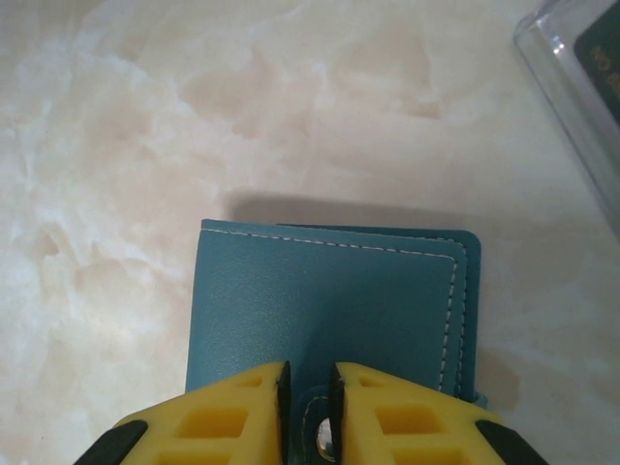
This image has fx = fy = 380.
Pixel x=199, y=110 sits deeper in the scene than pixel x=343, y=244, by 3.4 cm.
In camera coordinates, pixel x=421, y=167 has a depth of 10.8 cm.
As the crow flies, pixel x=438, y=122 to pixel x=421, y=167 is 1.3 cm.
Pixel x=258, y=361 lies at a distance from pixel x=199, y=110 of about 8.6 cm.
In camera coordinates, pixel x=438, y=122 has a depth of 10.7 cm.
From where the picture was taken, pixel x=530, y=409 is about 9.6 cm away.
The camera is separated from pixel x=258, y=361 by 10.0 cm.
